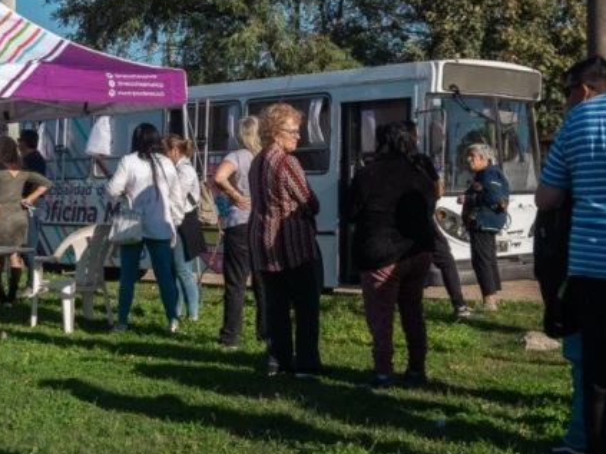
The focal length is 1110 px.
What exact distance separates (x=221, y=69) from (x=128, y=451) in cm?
2205

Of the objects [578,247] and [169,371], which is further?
[169,371]

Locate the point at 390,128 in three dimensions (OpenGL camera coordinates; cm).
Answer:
(56, 63, -701)

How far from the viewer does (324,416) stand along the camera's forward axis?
6.22 metres

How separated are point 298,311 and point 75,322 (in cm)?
384

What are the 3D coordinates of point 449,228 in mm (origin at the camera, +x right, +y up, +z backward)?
(1712, -17, -12888)

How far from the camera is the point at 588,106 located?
425cm

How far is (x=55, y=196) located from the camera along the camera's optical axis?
1800 cm

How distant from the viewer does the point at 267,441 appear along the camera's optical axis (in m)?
5.70

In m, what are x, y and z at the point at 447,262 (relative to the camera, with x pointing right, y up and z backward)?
(1.35, -0.33, -10.24)

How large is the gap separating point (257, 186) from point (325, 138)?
6555 millimetres

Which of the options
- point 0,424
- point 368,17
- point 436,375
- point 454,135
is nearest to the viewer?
point 0,424

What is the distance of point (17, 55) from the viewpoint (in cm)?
1097

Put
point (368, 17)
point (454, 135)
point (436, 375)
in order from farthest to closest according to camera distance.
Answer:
point (368, 17) → point (454, 135) → point (436, 375)

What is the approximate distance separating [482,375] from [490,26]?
62.2ft

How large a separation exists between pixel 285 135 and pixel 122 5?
67.5ft

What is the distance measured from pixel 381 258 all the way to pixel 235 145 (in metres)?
8.72

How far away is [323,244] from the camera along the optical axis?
1351 centimetres

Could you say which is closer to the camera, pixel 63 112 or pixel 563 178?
pixel 563 178

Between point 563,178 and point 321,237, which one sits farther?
point 321,237

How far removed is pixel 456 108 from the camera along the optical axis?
42.5 ft

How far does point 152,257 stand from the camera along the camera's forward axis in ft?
30.6

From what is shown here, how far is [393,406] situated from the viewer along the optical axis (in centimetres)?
648
